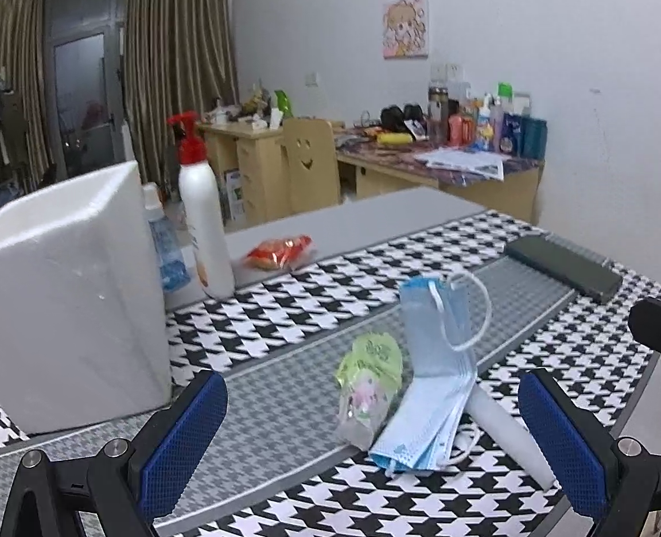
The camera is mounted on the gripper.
Query: I need the actual distance from pixel (x=543, y=71) to pixel (x=273, y=59), not the on-screen one.
Result: about 226.6 centimetres
Query: How far does the camera sit from pixel (x=273, y=59)?
Result: about 252.2 centimetres
Query: Of pixel (x=543, y=71) and pixel (x=501, y=392), which sits deeper in the scene?
Result: pixel (x=543, y=71)
Query: Find the depth of pixel (x=199, y=142).
Result: about 32.4 centimetres
Query: What distance is pixel (x=79, y=351) from the camera at?
Result: about 19.7 centimetres
